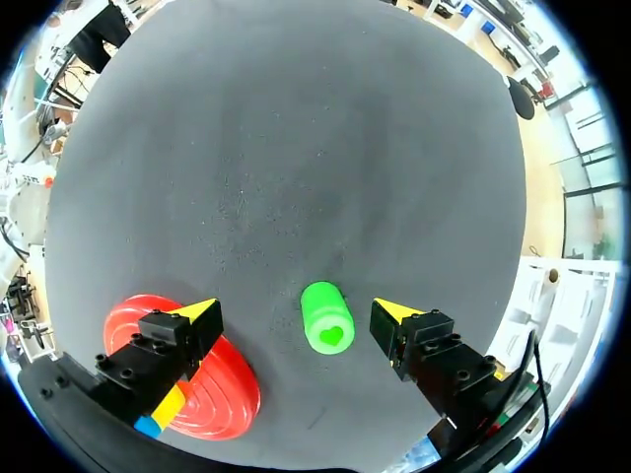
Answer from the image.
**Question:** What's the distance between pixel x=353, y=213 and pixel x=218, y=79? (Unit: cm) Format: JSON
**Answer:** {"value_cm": 17.0}

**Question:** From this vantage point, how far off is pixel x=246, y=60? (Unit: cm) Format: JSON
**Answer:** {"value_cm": 14.3}

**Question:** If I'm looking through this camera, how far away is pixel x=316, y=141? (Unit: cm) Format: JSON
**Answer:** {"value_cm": 14.1}

